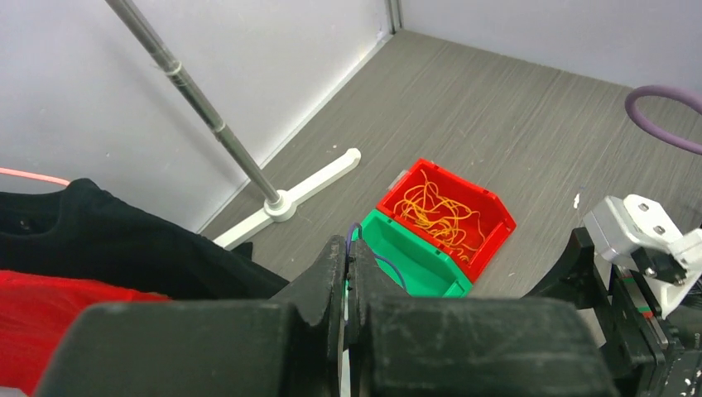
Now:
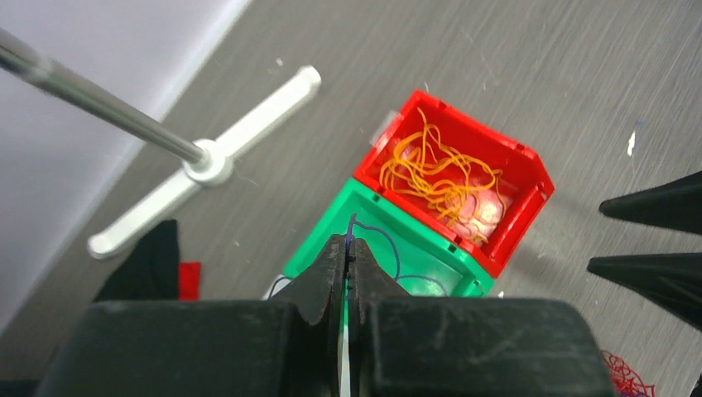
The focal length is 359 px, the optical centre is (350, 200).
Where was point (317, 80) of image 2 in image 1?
[358, 156]
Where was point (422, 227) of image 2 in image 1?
[418, 239]
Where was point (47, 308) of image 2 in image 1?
hidden
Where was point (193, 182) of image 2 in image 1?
[268, 216]
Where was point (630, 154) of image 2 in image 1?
[576, 207]
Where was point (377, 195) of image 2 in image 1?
[390, 219]
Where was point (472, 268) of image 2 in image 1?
[452, 268]
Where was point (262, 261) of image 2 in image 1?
hidden
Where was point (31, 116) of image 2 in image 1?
[183, 165]
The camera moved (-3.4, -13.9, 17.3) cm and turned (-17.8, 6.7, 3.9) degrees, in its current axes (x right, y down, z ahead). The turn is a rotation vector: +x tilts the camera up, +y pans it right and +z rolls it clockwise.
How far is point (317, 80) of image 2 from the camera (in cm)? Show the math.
Same point in image 1: (358, 156)
Lens distortion: small
Corrected for the turn = (358, 156) rotated by (17.8, -6.7, -3.9) degrees = (307, 35)
Parallax in y = 35 - 80 = -45 px
Pixels from centre = 35 - 200 = -165 px
Depth = (focal length * move down - pixels from centre * move ahead) / parallax = (359 * (-13.9) - (-165) * 17.3) / (-45) = (-4990.1 - (-2854.5)) / (-45) = -2135.6 / (-45) = 47.5 cm
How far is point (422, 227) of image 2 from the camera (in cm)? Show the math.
Same point in image 1: (418, 239)
Lens distortion: small
Corrected for the turn = (418, 239) rotated by (17.8, -6.7, -3.9) degrees = (374, 123)
Parallax in y = 123 - 227 = -104 px
Pixels from centre = 123 - 200 = -77 px
Depth = (focal length * move down - pixels from centre * move ahead) / parallax = (359 * (-13.9) - (-77) * 17.3) / (-104) = (-4990.1 - (-1332.1)) / (-104) = -3658 / (-104) = 35.2 cm
